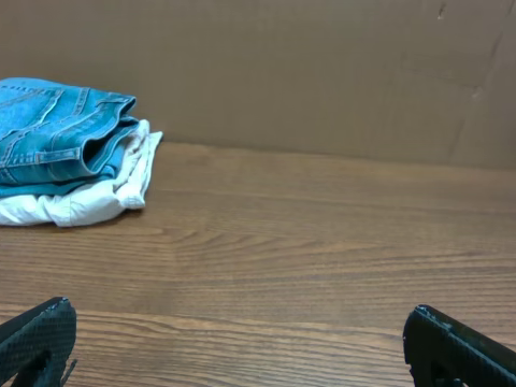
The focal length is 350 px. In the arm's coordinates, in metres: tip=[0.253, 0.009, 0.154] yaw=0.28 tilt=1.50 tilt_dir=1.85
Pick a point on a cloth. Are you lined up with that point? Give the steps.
Cloth: pixel (95, 203)
Spot straight below the gripper: below the image
Offset right in the image ≈ -0.149 m
Offset up in the image ≈ 0.254 m
Image right, in the arm's axes = (cos(yaw), sin(yaw)) = (cos(0.28), sin(0.28)) = (0.961, 0.276)
Image up, in the arm's axes = (-sin(yaw), cos(yaw)) = (-0.276, 0.961)
Move = offset right × image right + offset up × image up = -0.149 × (0.961, 0.276) + 0.254 × (-0.276, 0.961) = (-0.213, 0.203) m
Target = tip + move = (0.253, 0.009) + (-0.213, 0.203) = (0.040, 0.212) m
Length of the move = √((-0.213)² + 0.203²) = 0.294 m
Lined up (within 0.02 m)? 0.294 ≥ 0.02, so no
